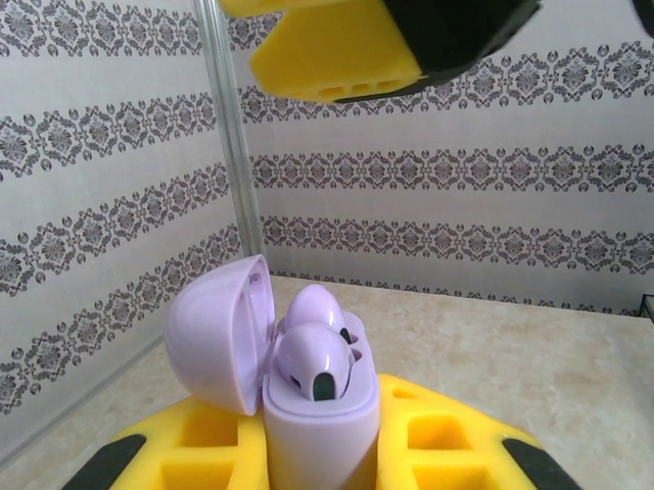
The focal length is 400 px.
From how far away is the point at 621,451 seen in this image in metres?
0.39

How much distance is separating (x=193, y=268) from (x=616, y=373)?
0.68 metres

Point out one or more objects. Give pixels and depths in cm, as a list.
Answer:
- round lid (219, 347): 6.1 cm
- small lilac plastic charging case (317, 434): 6.0 cm

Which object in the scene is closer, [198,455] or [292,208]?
[198,455]

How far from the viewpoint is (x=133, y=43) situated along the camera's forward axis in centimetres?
61.6

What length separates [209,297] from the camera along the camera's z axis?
0.07 metres

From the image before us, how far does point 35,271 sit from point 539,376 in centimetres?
65.3

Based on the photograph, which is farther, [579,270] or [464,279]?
[464,279]

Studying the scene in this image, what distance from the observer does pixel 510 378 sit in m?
0.50

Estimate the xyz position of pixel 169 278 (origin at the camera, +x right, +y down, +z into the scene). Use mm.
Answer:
(-270, 53, 717)

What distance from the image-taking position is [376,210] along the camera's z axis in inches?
30.17

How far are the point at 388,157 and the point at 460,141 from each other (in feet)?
0.41

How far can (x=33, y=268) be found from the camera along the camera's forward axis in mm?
510

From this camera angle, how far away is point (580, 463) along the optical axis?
1.268ft

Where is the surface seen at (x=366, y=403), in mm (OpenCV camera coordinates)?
(7, 24, 63)

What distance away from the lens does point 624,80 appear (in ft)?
1.75

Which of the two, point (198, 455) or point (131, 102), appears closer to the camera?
point (198, 455)

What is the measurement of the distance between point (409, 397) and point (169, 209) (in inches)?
27.46
